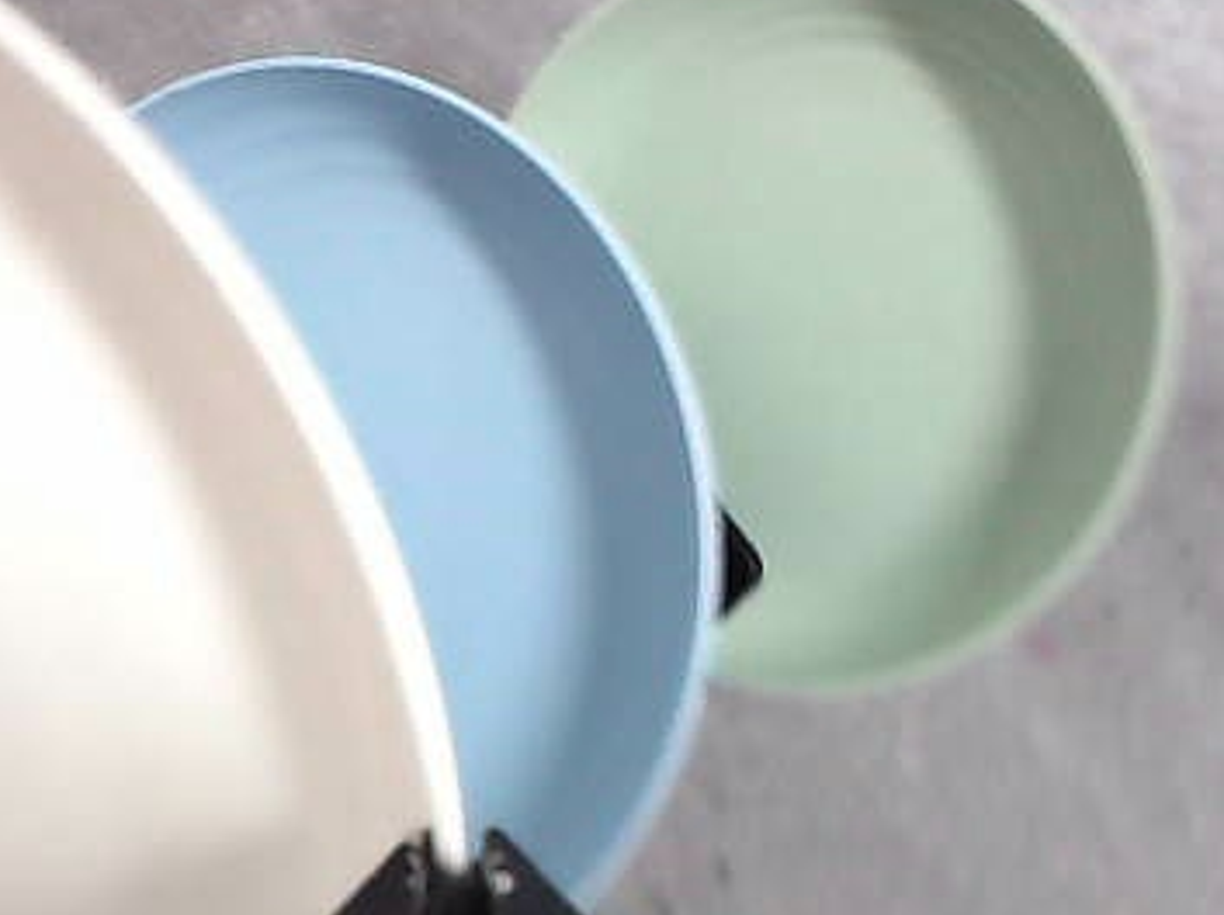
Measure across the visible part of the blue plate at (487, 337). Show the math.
Actual size: about 15.3 cm
Edges: (329, 61), (665, 784)
Size in the image = sqrt((665 - 329)^2 + (784 - 61)^2) = 797 px
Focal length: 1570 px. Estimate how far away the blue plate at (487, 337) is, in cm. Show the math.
Depth = focal length * actual size / size in the image = 1570 * 15.3 / 797 = 30.1 cm
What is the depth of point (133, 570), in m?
0.15
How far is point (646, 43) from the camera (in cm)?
41.4
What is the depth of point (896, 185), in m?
0.40
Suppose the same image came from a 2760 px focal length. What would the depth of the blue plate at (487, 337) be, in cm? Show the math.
Depth = focal length * actual size / size in the image = 2760 * 15.3 / 797 = 53.0 cm
